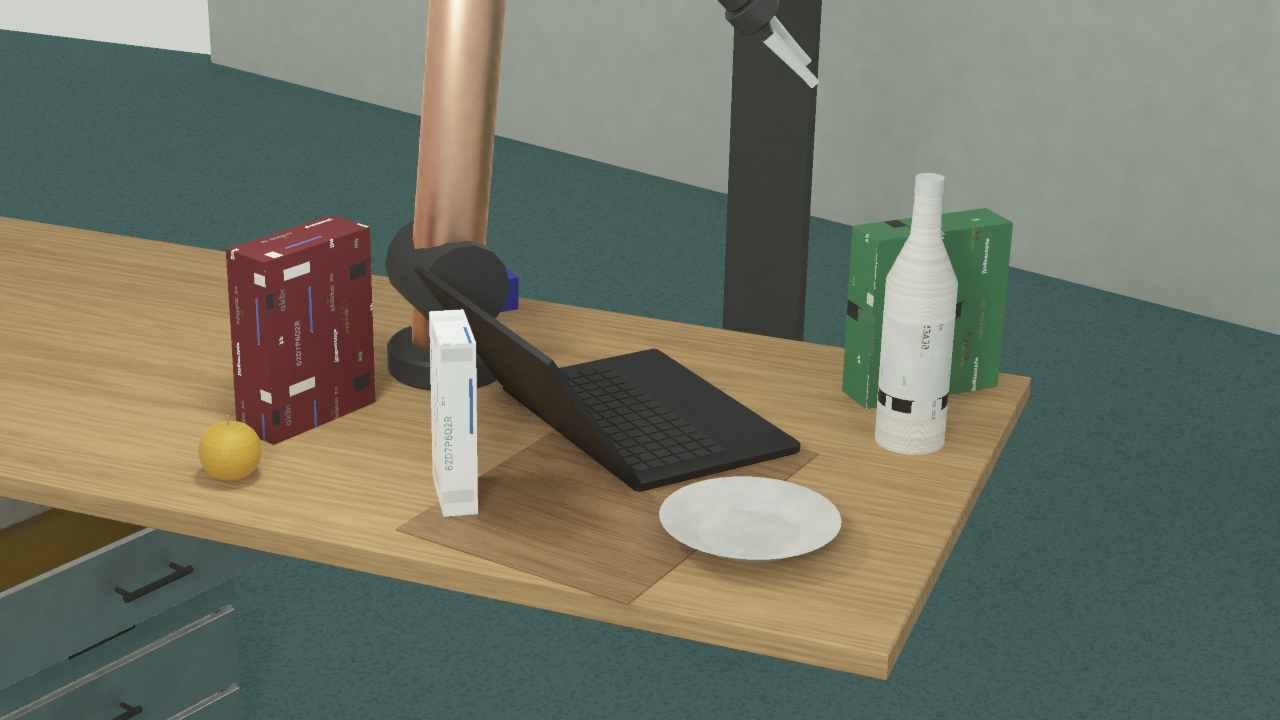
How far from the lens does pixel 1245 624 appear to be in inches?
148.54

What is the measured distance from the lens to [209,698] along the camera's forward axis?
328.6 centimetres

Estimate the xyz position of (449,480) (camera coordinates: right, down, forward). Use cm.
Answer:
(-18.9, 12.0, 203.0)

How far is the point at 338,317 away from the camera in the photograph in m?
2.222

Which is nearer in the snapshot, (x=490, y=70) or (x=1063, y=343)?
(x=490, y=70)

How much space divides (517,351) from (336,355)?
0.265 meters

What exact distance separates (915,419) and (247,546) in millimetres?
714

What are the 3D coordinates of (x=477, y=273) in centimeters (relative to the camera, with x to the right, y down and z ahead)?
(-18.3, -9.8, 230.4)

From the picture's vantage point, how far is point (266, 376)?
2.168 m

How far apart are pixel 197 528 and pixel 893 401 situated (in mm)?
741

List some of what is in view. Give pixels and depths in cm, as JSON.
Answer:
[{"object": "bottle", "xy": [918, 332], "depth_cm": 215.2}, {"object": "laptop", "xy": [628, 402], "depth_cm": 228.3}]

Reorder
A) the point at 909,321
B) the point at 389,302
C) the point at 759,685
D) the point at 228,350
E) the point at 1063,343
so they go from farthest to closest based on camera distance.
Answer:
1. the point at 1063,343
2. the point at 759,685
3. the point at 389,302
4. the point at 228,350
5. the point at 909,321

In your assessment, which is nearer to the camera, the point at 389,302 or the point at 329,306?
the point at 329,306

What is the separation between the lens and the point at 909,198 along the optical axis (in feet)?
18.648

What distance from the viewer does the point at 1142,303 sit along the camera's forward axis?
5304 millimetres

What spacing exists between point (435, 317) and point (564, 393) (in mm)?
150

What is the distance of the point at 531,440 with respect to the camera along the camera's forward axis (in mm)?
2220

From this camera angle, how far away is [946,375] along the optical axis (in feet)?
7.177
